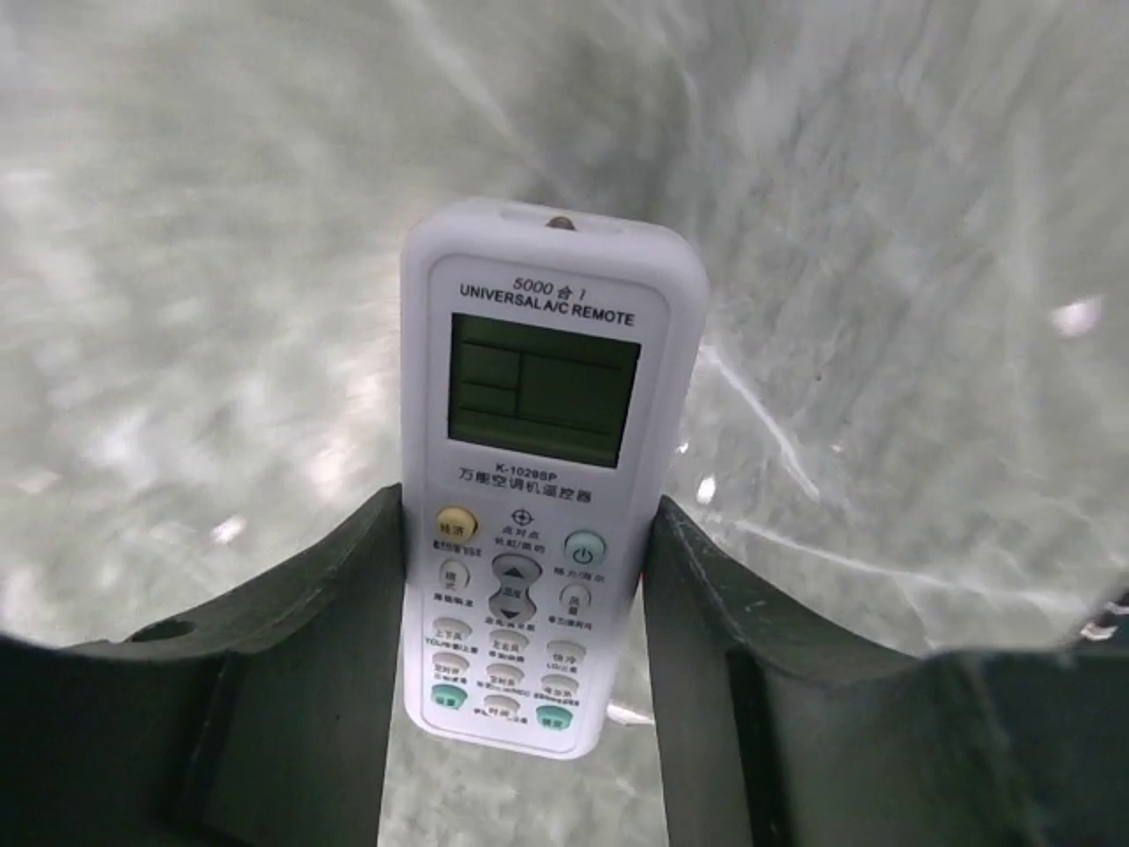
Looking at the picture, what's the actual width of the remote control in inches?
2 in
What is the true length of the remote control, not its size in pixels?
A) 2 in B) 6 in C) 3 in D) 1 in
C
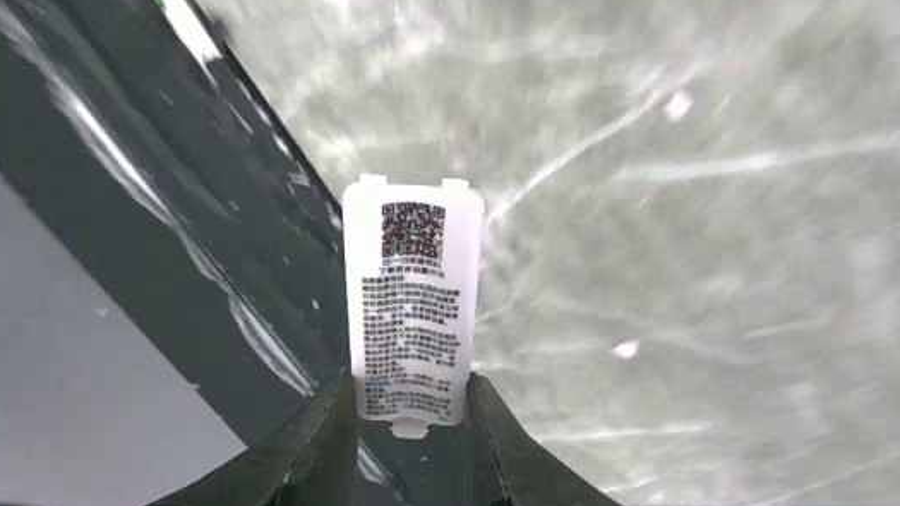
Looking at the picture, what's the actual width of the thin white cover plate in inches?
1 in
